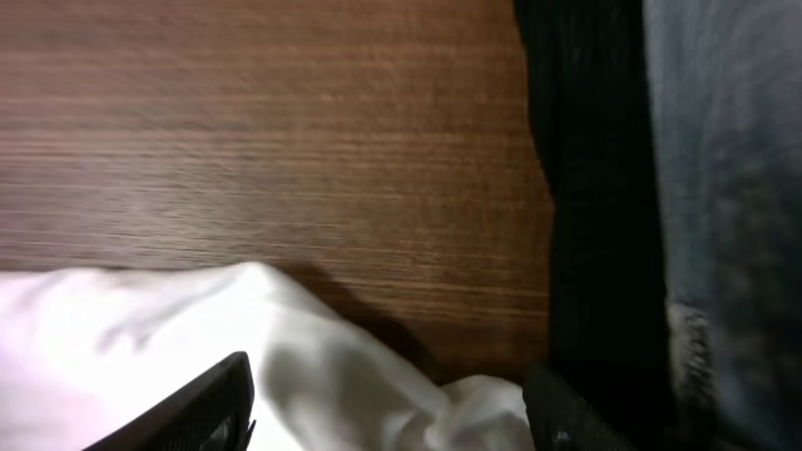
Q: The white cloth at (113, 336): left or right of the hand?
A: Left.
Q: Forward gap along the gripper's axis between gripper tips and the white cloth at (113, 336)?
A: 1.2 inches.
